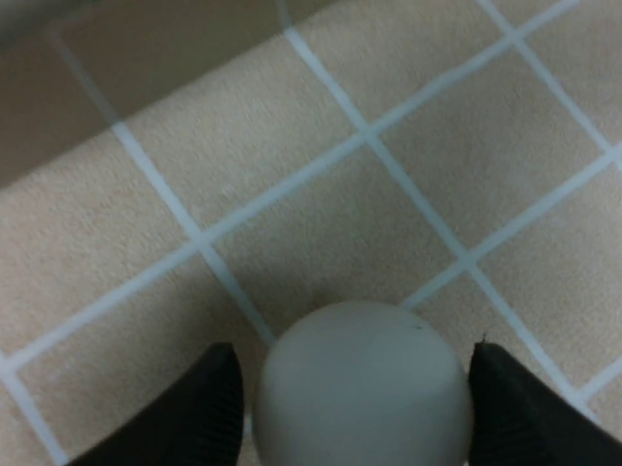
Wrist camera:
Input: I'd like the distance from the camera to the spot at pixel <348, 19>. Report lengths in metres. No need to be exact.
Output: 0.15 metres
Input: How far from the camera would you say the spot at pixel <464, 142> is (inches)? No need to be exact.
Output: 6 inches
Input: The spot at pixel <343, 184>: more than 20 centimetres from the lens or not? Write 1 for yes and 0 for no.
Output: 0
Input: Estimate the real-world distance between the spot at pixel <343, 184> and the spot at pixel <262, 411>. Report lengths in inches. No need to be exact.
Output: 2 inches
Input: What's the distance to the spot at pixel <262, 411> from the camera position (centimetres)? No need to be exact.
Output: 10 centimetres
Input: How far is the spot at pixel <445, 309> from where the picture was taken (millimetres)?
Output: 134 millimetres
